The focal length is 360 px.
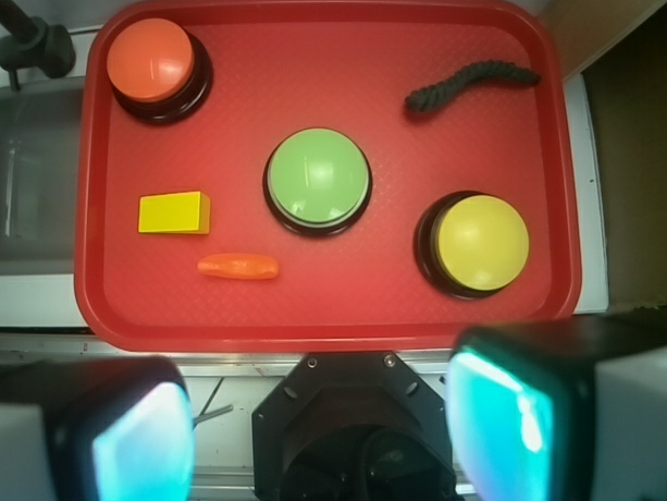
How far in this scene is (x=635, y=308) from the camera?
279mm

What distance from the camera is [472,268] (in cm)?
25.9

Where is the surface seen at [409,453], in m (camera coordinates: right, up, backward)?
(0.041, -0.109, -0.189)

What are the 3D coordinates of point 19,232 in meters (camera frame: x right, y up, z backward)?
(-0.271, 0.016, -0.283)

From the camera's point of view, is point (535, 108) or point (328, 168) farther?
point (535, 108)

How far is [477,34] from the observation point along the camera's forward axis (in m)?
0.315

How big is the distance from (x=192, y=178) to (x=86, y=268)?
11.0 cm

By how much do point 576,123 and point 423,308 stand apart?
8.69 inches

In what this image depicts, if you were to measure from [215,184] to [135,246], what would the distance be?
83 millimetres

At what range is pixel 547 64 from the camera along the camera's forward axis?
0.299 metres

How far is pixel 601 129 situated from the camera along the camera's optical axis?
12.15 inches

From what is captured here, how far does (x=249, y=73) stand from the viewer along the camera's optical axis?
30.2cm

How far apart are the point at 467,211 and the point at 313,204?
0.366 ft

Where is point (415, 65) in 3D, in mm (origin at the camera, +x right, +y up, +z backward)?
(71, 161, -310)

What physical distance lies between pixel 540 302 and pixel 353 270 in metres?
0.160

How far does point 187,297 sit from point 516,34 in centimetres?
36.8

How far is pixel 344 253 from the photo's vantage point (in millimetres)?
293

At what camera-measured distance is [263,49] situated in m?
0.304

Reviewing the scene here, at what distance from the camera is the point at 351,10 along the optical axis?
0.303m
